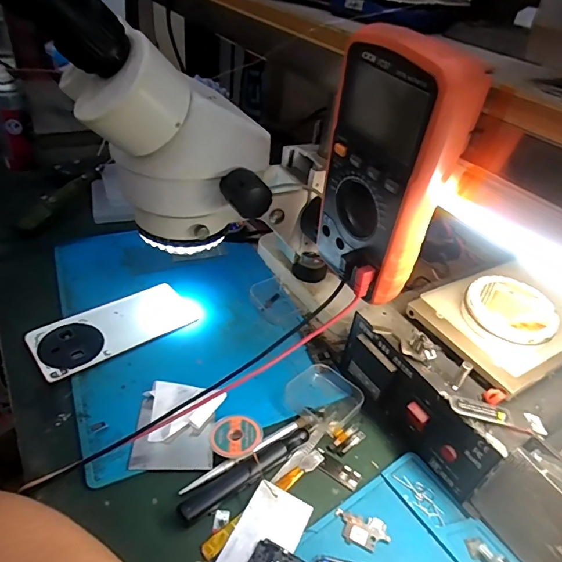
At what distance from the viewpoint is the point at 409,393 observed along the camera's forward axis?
0.365 meters

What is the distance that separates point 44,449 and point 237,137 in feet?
0.970

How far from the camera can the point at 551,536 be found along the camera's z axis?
0.976 ft

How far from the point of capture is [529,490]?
299mm

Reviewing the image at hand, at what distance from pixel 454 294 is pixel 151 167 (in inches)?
11.50

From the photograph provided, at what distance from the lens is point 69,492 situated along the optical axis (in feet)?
1.071

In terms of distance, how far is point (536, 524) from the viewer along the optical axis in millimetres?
303

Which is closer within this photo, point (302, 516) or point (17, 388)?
point (302, 516)

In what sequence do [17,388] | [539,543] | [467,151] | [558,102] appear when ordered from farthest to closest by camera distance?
[17,388]
[539,543]
[467,151]
[558,102]

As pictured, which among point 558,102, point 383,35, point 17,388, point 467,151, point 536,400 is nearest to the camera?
point 558,102

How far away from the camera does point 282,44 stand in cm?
80.1

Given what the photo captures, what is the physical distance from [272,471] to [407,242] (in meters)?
0.218

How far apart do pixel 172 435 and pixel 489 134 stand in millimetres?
334

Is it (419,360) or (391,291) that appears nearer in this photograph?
(391,291)

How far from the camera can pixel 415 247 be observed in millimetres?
304

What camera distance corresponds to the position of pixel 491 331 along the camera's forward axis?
1.157ft

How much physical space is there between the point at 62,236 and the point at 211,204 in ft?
1.067

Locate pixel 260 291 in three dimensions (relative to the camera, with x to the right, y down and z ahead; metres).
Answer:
(-0.024, 0.012, 0.521)

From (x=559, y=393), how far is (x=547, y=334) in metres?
0.049

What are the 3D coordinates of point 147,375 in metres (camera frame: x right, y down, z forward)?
(-0.130, 0.092, 0.417)

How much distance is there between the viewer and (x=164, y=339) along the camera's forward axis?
0.452 m

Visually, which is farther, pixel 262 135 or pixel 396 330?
pixel 396 330

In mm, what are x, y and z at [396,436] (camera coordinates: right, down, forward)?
(106, 143, 395)
